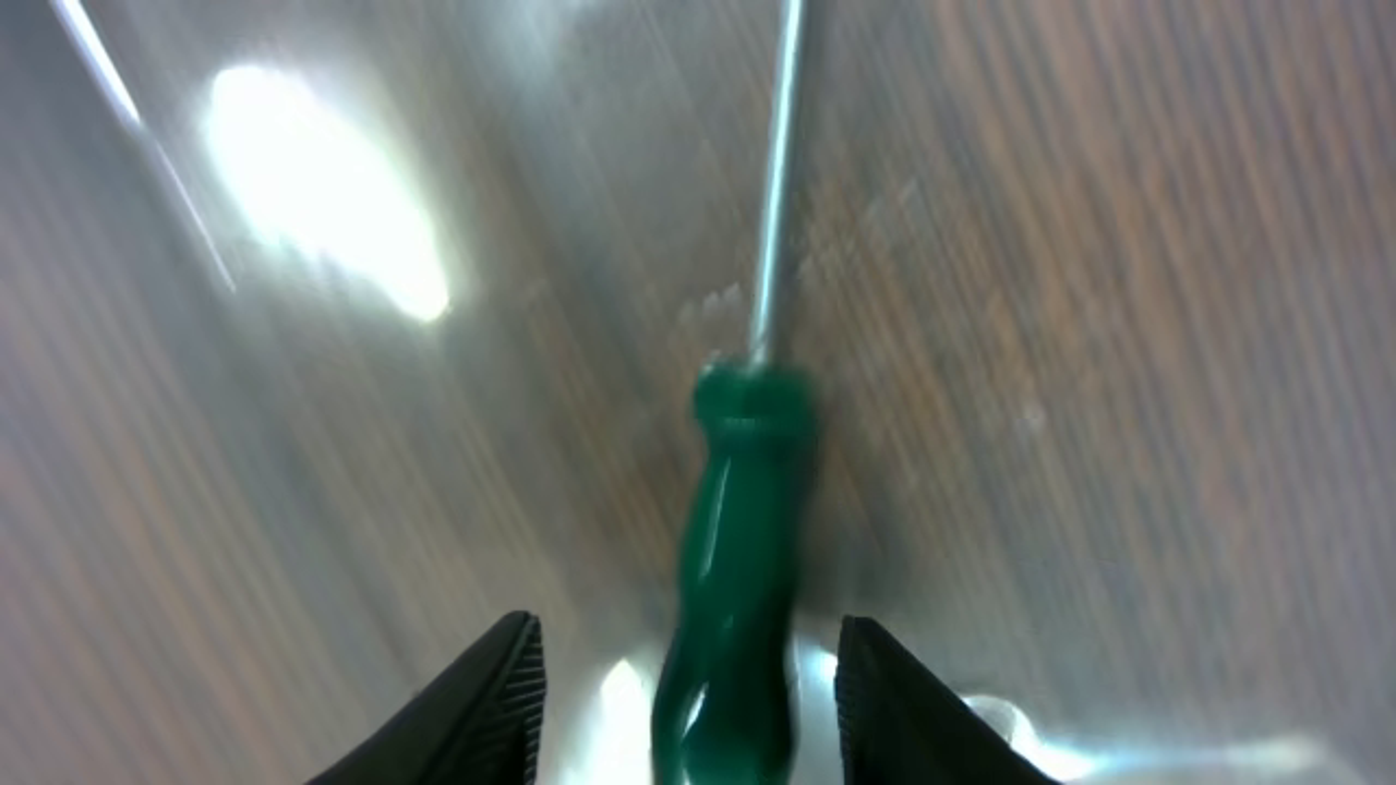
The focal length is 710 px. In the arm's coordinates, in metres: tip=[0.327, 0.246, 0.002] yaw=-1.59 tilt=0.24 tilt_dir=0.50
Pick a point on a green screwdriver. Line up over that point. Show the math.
Green screwdriver: at (720, 718)
Spot straight below the gripper: (691, 641)
Error right in the image ≈ 0.004 m
Error up in the image ≈ -0.011 m
Image right, in the arm's axes = (cos(yaw), sin(yaw)) = (cos(-1.59), sin(-1.59)) = (-0.019, -1.000)
Image up, in the arm's axes = (-sin(yaw), cos(yaw)) = (1.000, -0.019)
Move = error right × image right + error up × image up = 0.004 × (-0.019, -1.000) + (-0.011) × (1.000, -0.019) = (-0.011, -0.004) m
Target = tip + move = (0.327, 0.246) + (-0.011, -0.004) = (0.316, 0.242) m
Distance to move = √((-0.011)² + (-0.004)²) = 0.012 m
Already lined up (within 0.02 m)? 0.012 < 0.02, so yes
